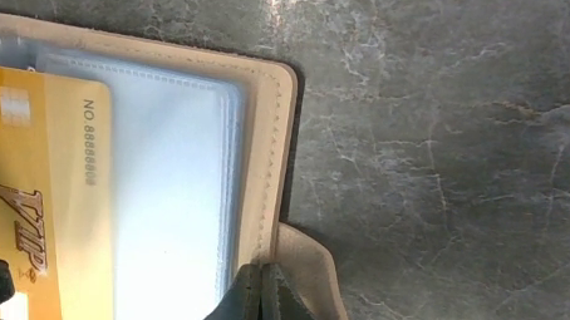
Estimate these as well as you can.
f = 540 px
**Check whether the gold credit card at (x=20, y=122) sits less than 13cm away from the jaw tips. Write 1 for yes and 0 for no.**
1

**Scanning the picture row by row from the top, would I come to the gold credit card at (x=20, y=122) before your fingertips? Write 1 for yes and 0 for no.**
1

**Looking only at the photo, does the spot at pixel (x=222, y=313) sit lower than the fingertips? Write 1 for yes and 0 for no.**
1

